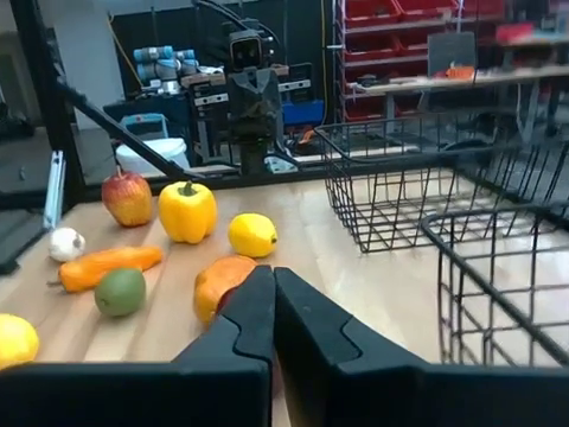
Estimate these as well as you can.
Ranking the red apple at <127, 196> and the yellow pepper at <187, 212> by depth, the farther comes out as the red apple.
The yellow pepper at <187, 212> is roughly 7.7 cm across.
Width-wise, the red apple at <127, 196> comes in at 7.4 cm.
